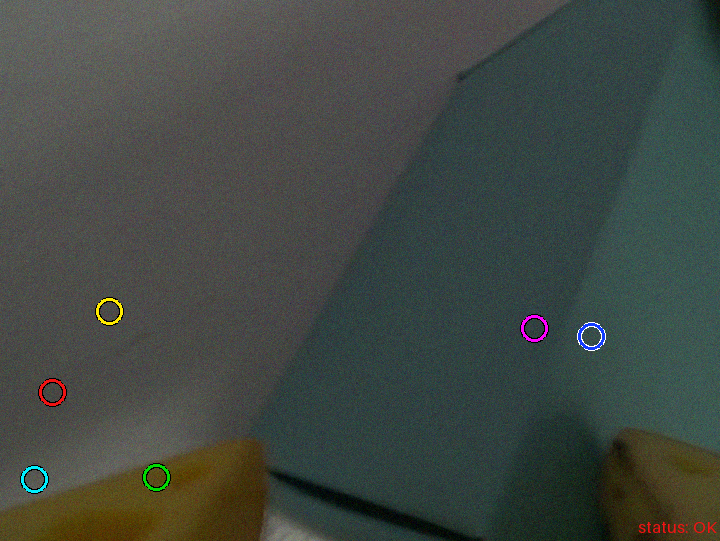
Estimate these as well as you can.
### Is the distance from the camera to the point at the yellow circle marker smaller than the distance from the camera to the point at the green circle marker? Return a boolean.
false

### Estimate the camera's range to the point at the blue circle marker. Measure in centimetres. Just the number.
9.6

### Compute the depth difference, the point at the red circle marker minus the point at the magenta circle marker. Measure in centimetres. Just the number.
5.3

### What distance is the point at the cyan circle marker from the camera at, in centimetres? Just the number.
15.0

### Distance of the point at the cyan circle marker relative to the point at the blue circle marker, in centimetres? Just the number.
12.2

